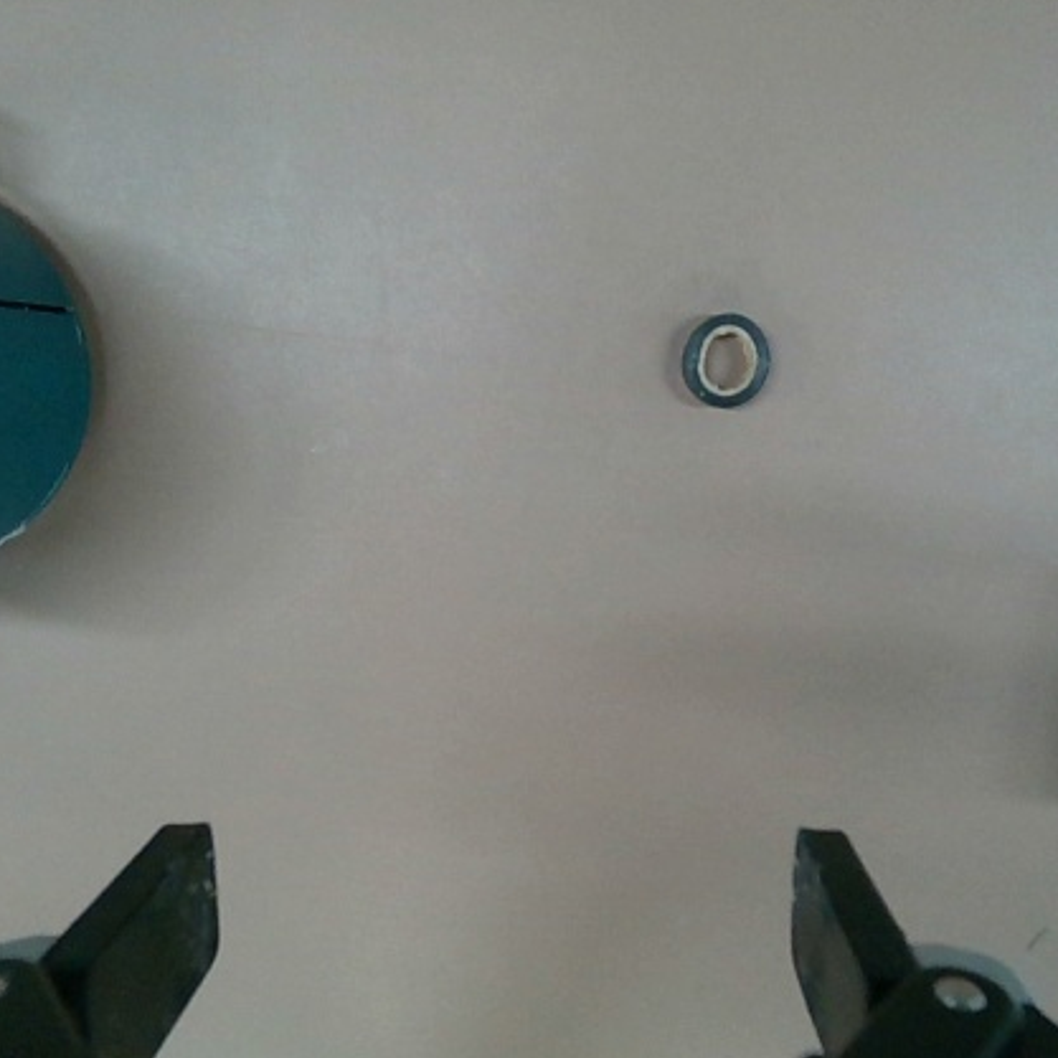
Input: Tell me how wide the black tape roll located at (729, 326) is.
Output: Approximately 5.2 centimeters
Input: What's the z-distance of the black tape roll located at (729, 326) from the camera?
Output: Approximately 58.1 centimeters
